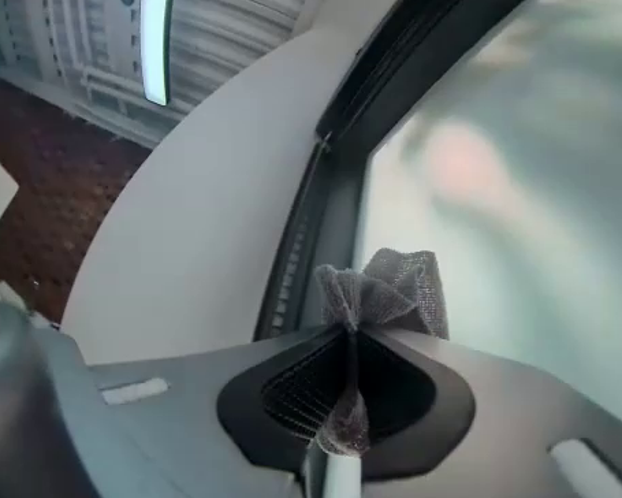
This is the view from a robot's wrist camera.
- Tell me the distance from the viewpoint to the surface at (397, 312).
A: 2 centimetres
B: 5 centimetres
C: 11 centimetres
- C
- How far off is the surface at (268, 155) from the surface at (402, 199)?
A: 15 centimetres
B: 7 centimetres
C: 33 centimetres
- C
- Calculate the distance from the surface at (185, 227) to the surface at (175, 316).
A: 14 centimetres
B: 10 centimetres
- A
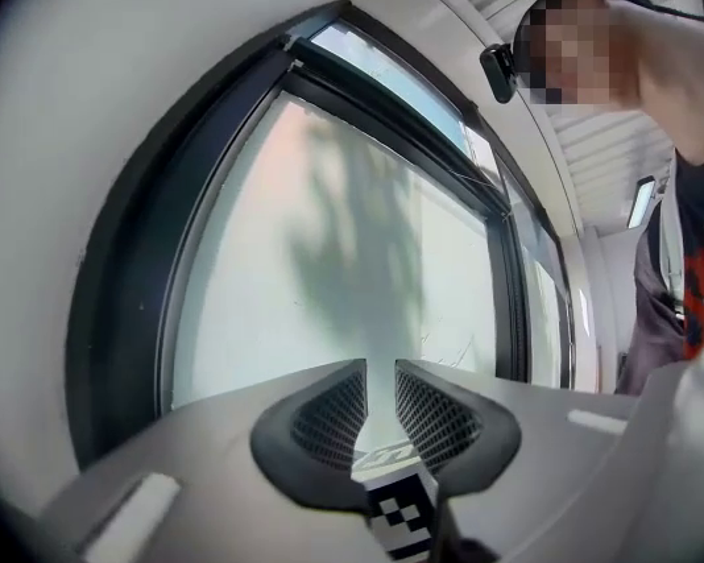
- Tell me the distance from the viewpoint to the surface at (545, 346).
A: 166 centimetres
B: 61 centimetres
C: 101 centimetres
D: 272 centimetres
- C
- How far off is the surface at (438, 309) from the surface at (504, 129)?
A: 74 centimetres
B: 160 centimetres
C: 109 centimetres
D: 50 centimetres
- B
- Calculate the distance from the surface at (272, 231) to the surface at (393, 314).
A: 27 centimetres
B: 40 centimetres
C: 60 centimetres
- A
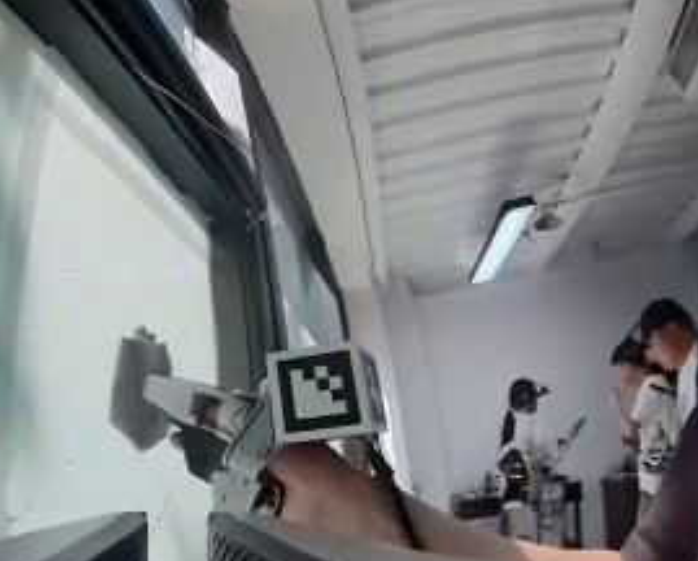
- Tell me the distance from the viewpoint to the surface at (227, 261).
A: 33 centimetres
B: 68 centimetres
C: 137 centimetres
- B
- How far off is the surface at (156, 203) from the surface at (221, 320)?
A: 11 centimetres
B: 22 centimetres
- B
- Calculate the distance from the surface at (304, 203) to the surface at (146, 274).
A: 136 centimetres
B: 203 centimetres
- B
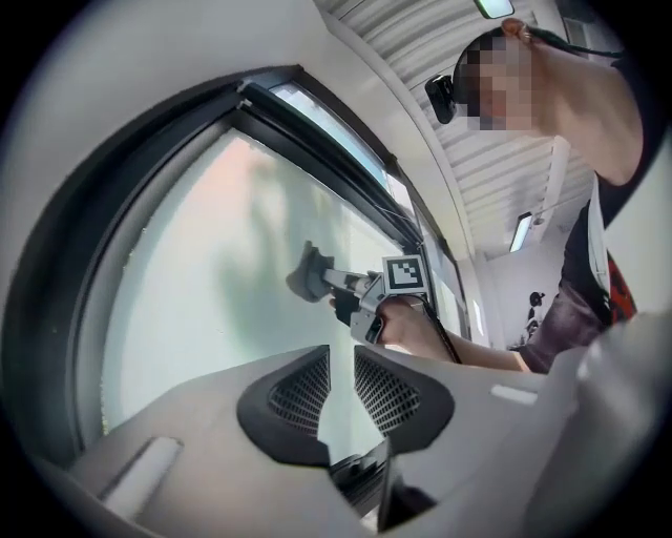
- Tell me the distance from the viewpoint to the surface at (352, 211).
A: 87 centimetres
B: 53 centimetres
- B
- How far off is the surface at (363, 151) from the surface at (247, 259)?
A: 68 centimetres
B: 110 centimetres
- B
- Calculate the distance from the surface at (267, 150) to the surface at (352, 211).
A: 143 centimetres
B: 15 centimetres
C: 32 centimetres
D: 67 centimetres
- C
